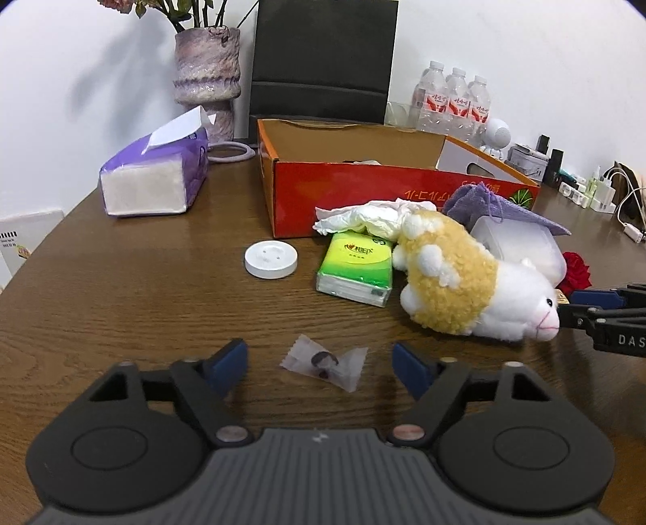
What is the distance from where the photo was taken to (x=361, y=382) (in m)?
0.155

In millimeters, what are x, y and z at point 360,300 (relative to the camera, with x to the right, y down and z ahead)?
(27, 19, 202)

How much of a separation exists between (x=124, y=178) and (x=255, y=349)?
22.6 cm

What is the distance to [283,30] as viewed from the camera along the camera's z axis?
396 mm

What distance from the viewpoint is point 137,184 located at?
0.837 feet

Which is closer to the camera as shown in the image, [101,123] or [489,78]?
[101,123]

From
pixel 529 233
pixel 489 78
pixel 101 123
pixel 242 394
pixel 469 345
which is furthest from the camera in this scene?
pixel 489 78

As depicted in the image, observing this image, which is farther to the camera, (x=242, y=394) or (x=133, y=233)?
(x=133, y=233)

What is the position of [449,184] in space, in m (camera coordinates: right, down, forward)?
(0.124, -0.083, 0.261)

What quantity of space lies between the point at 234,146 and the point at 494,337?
1.610 ft

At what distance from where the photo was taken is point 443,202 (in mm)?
273

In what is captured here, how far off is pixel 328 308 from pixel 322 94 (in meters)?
0.441

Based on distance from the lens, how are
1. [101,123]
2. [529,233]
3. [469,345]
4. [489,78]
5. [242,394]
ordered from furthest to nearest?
[489,78] → [101,123] → [529,233] → [469,345] → [242,394]

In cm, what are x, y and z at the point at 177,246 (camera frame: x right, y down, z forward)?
(-12.5, -2.2, 24.2)

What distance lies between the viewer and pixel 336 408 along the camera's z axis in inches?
5.58

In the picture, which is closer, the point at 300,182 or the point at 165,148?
the point at 300,182

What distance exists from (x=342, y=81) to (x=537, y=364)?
0.519 m

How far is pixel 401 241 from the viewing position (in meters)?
0.222

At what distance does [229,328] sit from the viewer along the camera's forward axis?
6.98 inches

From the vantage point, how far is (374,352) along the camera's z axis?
173 mm

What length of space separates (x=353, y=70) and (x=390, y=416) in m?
0.537

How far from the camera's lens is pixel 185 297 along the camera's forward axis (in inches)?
7.65

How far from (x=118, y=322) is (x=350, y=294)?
6.30 inches
